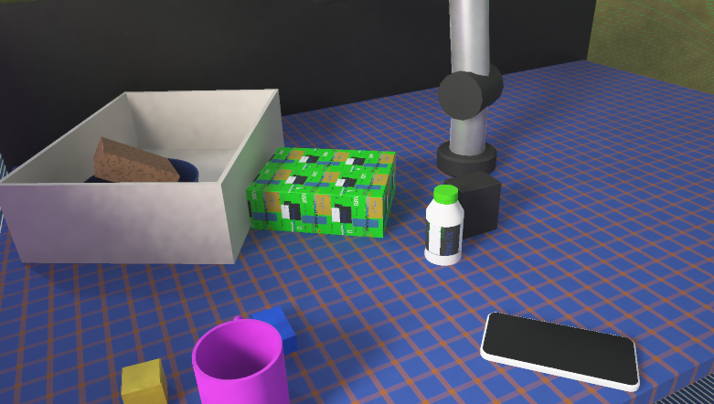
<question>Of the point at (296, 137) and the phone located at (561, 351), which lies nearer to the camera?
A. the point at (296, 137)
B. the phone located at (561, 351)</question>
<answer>B</answer>
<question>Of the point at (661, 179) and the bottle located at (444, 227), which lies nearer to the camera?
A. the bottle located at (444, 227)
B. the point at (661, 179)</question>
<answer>A</answer>
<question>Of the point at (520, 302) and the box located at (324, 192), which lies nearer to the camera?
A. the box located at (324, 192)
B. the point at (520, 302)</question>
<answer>B</answer>
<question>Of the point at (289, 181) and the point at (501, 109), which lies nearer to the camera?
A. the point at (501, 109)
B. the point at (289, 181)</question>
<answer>B</answer>
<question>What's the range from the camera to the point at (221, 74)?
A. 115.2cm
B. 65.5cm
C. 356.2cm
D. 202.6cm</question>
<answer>A</answer>
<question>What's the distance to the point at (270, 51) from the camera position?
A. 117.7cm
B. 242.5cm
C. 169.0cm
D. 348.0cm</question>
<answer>A</answer>
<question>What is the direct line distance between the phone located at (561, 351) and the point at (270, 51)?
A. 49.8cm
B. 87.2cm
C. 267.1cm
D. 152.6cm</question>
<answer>B</answer>
